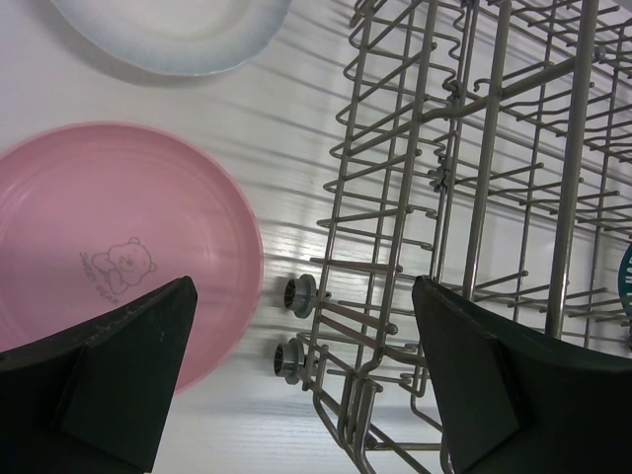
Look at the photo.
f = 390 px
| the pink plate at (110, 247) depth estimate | 27.9 cm. |
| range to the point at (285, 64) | 33.7 cm. |
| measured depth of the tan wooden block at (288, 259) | Not in the image. |
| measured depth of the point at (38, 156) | 25.6 cm. |
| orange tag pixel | No orange tag in this image. |
